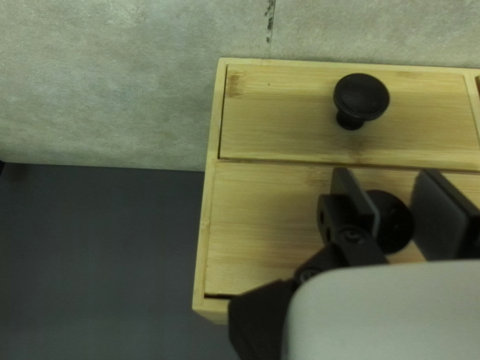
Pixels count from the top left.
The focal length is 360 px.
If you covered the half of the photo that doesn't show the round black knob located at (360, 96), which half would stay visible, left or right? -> right
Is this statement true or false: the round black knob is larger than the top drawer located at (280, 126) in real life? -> false
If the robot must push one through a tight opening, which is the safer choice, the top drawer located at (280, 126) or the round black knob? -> the round black knob
